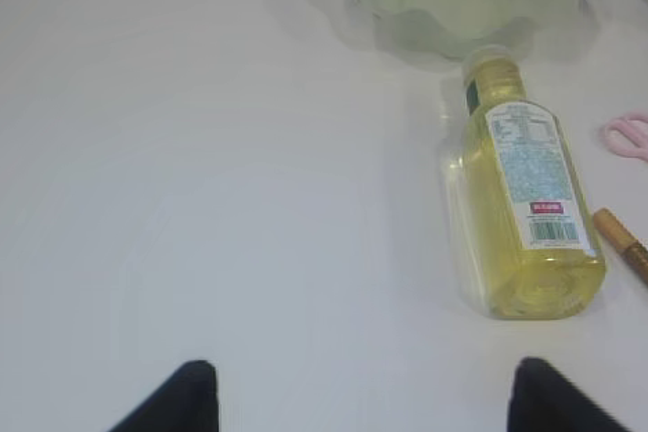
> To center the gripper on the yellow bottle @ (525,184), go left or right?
right
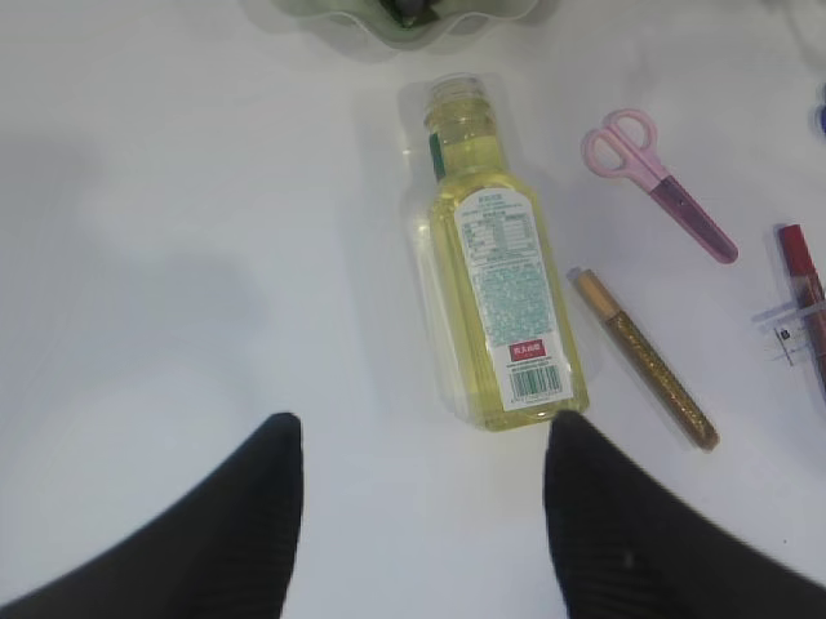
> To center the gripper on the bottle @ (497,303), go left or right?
right
